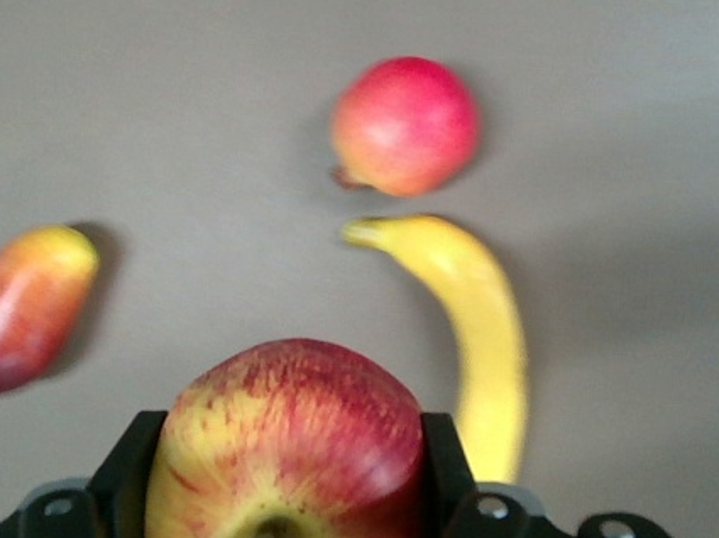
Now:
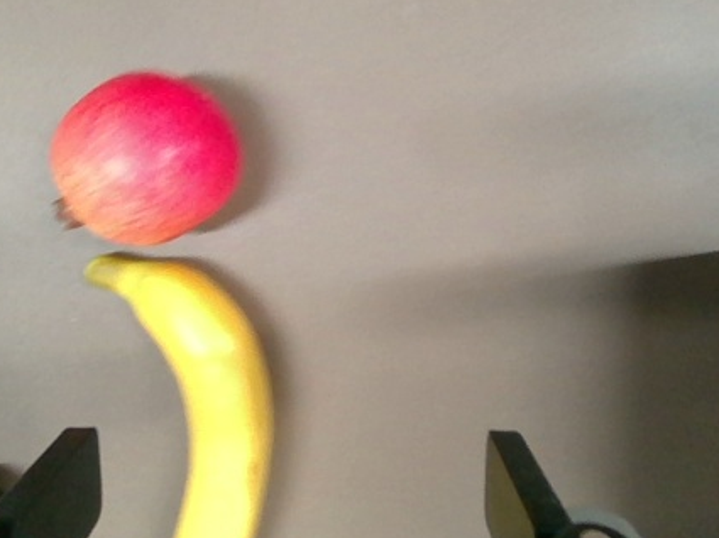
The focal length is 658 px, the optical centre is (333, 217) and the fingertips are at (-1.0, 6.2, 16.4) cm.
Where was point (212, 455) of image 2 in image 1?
[482, 363]
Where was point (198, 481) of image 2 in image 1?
[475, 386]
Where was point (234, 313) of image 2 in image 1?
[482, 249]
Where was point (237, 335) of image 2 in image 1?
[489, 264]
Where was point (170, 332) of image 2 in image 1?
[431, 267]
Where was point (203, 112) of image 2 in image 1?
[450, 80]
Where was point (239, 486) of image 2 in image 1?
[511, 385]
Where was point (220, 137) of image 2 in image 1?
[465, 100]
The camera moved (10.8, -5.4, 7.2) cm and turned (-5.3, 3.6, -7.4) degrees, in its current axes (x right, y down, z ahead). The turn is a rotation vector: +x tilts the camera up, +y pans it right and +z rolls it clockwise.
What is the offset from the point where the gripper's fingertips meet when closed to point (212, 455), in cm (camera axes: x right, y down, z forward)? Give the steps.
In image 1: (482, 363)
Lens distortion: small
Without the rotation = (482, 363) rotated by (5.3, -3.6, 7.4) degrees = (422, 314)
Disparity in x = 422 - 212 = 210 px
Pixels from centre = 422 - 333 = 89 px
Depth = (focal length × move right - pixels from centre × move ahead) / disparity = (658 × 10.8 - 89 × 7.2) / 210 = (7106.4 - 640.8) / 210 = 6465.6 / 210 = 30.8 cm
Right of the camera = (x - centre x) × depth / focal length = (212 - 333) × 30.8 / 658 = -5.7 cm
Down from the camera = (y - centre y) × depth / focal length = (455 - 217) × 30.8 / 658 = 11.1 cm
Offset = (right, down, depth) - fingertips = (-5.7, 11.1, 30.8) - (-1.0, 6.2, 16.4) = (-4.7, 4.9, 14.4) cm
Is that point where the fingertips would close? no
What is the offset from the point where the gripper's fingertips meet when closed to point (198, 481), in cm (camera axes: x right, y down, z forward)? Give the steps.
In image 1: (475, 386)
Lens distortion: small
Without the rotation = (475, 386) rotated by (5.3, -3.6, 7.4) degrees = (412, 335)
Disparity in x = 412 - 198 = 214 px
Pixels from centre = 412 - 333 = 79 px
Depth = (focal length × move right - pixels from centre × move ahead) / disparity = (658 × 10.8 - 79 × 7.2) / 214 = (7106.4 - 568.8) / 214 = 6537.6 / 214 = 30.5 cm
Right of the camera = (x - centre x) × depth / focal length = (198 - 333) × 30.5 / 658 = -6.3 cm
Down from the camera = (y - centre y) × depth / focal length = (481 - 217) × 30.5 / 658 = 12.2 cm
Offset = (right, down, depth) - fingertips = (-6.3, 12.2, 30.5) - (-1.0, 6.2, 16.4) = (-5.3, 6.0, 14.1) cm
Is that point where the fingertips would close? no
